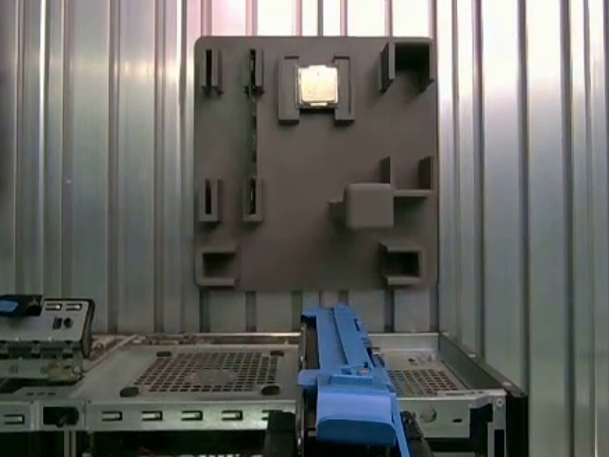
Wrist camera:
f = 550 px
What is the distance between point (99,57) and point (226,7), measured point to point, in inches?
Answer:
4.6
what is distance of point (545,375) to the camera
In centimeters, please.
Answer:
48.1
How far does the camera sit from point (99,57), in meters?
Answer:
0.470
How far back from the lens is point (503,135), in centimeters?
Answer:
47.6
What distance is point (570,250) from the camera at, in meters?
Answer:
0.478
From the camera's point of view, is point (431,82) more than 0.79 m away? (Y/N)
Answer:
N.
